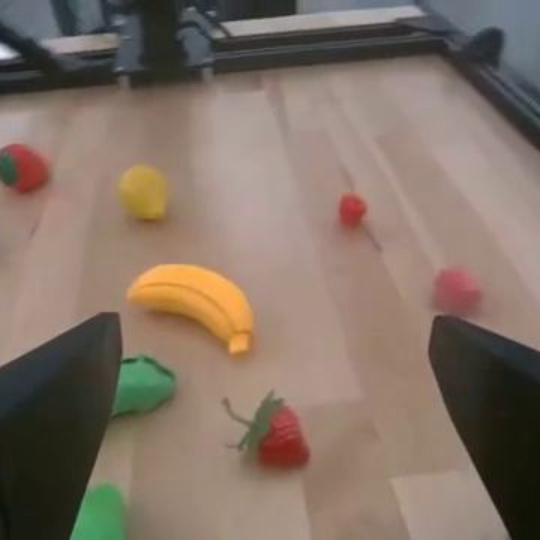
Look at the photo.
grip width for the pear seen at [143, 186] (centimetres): 4.1
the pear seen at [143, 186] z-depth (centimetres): 40.9
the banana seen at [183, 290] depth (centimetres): 33.1
